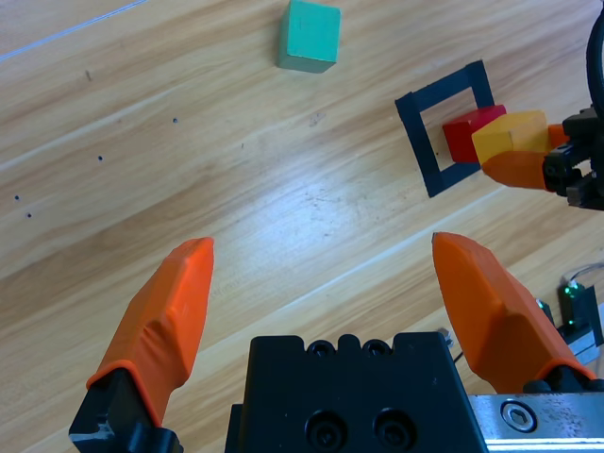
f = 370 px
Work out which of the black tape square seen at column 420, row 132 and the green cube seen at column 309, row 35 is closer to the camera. The green cube
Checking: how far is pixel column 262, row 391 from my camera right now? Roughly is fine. 3 inches
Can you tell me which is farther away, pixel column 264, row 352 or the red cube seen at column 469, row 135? The red cube seen at column 469, row 135
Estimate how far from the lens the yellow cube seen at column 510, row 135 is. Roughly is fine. 11 inches
